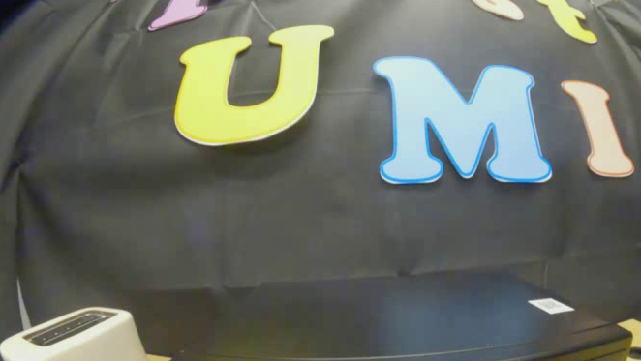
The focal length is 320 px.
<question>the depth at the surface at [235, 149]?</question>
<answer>The camera is 23.0 inches from the surface at [235, 149].</answer>
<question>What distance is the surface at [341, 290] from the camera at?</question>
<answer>The depth is 13.4 inches.</answer>
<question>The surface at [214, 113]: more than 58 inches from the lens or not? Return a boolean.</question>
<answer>false</answer>
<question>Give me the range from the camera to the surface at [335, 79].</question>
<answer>Approximately 24.2 inches.</answer>
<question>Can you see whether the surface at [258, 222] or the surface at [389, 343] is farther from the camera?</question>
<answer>The surface at [258, 222] is further.</answer>
